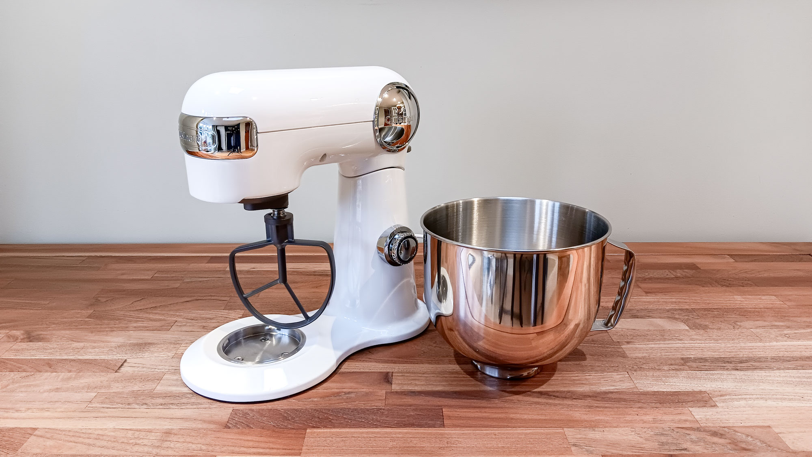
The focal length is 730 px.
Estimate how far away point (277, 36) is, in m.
1.183
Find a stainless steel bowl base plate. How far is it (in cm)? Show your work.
Position in the image: (260, 344)
Edge pixels: (217, 349), (303, 340)
Apparent size = √((303 − 217)² + (349 − 340)²) = 86 px
Actual size ≈ 10.3 cm
Distance = focal length × actual size / apparent size = 730 × 10.3 / 86 = 87.4 cm
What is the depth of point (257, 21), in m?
1.176
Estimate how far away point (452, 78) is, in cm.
120.9
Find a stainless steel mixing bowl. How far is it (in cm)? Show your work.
Position in the image: (518, 280)
Edge pixels: (424, 272), (630, 290)
Apparent size = √((630 − 424)² + (290 − 272)²) = 207 px
Actual size ≈ 21.6 cm
Distance = focal length × actual size / apparent size = 730 × 21.6 / 207 = 76.2 cm
